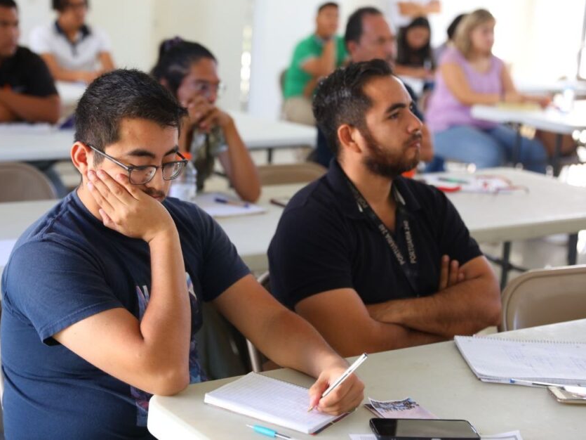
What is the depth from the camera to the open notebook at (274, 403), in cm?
158.2
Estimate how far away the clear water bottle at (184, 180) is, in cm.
305.1
